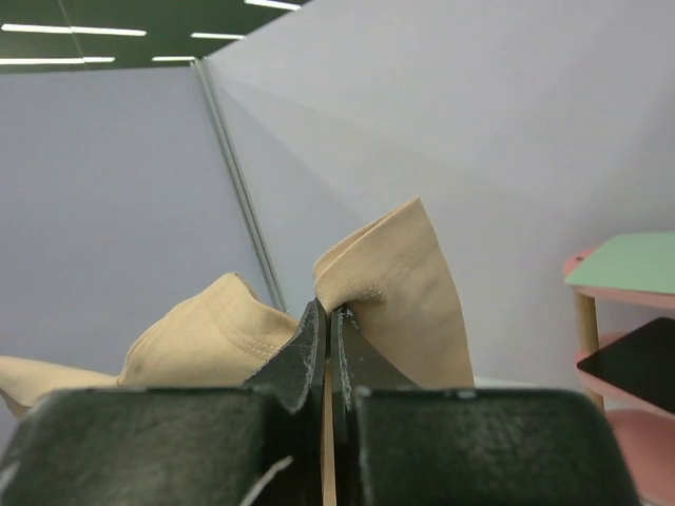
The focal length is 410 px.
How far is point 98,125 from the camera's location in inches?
36.19

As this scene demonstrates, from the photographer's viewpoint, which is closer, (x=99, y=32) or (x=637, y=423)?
(x=637, y=423)

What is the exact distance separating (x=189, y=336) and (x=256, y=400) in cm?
15.6

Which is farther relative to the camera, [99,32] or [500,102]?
[99,32]

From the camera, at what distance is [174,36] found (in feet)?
10.834

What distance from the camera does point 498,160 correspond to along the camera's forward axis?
79.2 centimetres

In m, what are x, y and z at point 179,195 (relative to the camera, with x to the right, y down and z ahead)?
(-0.404, -0.152, 1.068)

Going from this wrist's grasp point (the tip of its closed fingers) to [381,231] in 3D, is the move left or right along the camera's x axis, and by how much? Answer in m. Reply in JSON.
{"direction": "right", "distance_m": 0.020}

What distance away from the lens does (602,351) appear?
67.0 centimetres

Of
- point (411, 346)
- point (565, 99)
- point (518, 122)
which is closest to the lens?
point (411, 346)

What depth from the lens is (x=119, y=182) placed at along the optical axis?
0.949 meters

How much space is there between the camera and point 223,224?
1.170 meters

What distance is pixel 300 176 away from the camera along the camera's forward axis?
107.9cm

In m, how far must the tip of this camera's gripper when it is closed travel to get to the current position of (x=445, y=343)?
0.061

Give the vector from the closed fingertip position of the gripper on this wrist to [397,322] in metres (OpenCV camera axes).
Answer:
(0.027, 0.007, 0.018)

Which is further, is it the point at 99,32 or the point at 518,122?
the point at 99,32

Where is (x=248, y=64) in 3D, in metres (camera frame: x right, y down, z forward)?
(-0.221, -0.481, 1.042)

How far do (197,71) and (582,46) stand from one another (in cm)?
92.6

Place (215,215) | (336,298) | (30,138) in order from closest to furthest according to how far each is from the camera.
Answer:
(336,298) < (30,138) < (215,215)

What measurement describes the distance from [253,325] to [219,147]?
1.094 m

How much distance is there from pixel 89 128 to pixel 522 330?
105.6cm

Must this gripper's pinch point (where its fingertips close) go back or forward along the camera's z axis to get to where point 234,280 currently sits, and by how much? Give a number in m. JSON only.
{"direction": "forward", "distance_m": 0.031}

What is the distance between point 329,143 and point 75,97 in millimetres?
566

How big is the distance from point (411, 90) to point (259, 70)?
41.4cm

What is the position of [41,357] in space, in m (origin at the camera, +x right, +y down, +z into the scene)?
(-0.584, 0.207, 0.810)

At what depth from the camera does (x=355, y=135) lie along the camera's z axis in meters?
0.944

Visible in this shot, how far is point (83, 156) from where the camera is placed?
892 mm
